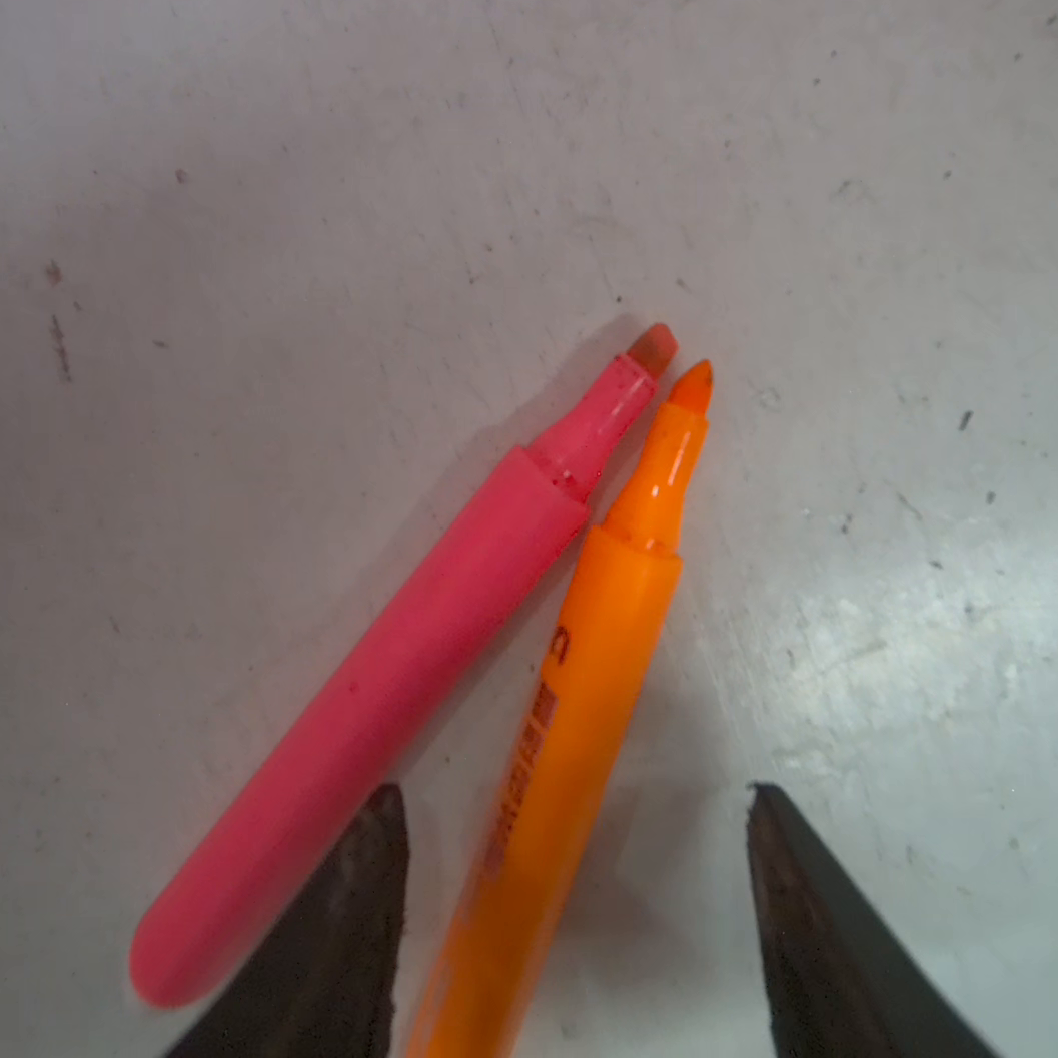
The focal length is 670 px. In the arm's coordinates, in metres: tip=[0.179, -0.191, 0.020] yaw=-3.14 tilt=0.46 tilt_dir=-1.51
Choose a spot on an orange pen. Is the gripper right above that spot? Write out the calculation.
Orange pen: at (606, 650)
Going straight down, the gripper lands at: (570, 827)
Offset right in the picture ≈ 0.005 m
Offset up in the picture ≈ 0.024 m
Picture right, in the arm's axes = (cos(yaw), sin(yaw)) = (cos(-3.14), sin(-3.14)) = (-1.000, -0.002)
Picture up, in the arm's axes = (-sin(yaw), cos(yaw)) = (0.002, -1.000)
Move = offset right × picture right + offset up × picture up = 0.005 × (-1.000, -0.002) + 0.024 × (0.002, -1.000) = (-0.005, -0.024) m
Goal = tip + move = (0.179, -0.191) + (-0.005, -0.024) = (0.174, -0.215) m
Distance to move = √((-0.005)² + (-0.024)²) = 0.025 m
Lined up (within 0.02 m)? 0.025 ≥ 0.02, so no
